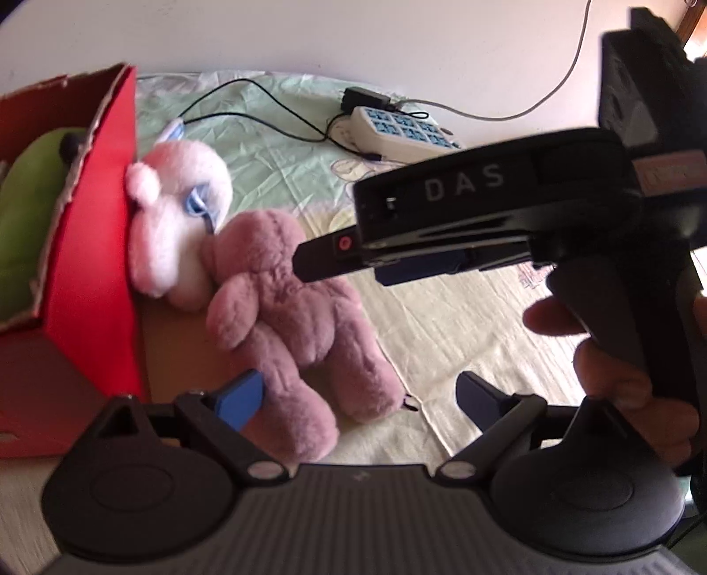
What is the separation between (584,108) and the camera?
773 mm

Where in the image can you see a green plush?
[31,221]

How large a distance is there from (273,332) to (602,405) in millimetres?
151

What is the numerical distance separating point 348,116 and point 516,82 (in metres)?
0.528

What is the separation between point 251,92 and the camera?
38.9cm

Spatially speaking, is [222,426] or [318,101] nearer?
[222,426]

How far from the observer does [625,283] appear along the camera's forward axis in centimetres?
8.9

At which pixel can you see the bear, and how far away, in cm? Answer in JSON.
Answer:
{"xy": [301, 319], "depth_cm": 17.1}

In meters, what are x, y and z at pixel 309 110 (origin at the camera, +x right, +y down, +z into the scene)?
(-0.079, -0.265, 0.417)

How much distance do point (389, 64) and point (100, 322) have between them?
64.8 centimetres

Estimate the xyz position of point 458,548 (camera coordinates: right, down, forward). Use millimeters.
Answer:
(15, 40, 39)

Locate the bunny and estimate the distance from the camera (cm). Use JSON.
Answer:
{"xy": [177, 230], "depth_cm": 16.9}

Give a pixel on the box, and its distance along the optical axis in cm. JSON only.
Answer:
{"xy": [102, 248], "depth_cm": 10.0}

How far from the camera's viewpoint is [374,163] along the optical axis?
0.381 meters

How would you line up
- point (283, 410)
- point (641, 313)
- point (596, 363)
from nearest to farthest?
point (641, 313) → point (596, 363) → point (283, 410)

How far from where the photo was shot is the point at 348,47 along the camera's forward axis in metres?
0.469

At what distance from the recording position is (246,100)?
375 mm

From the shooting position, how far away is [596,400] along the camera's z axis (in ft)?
0.259

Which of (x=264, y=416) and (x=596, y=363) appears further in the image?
(x=264, y=416)

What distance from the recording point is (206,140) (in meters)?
0.307

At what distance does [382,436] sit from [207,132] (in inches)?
14.10
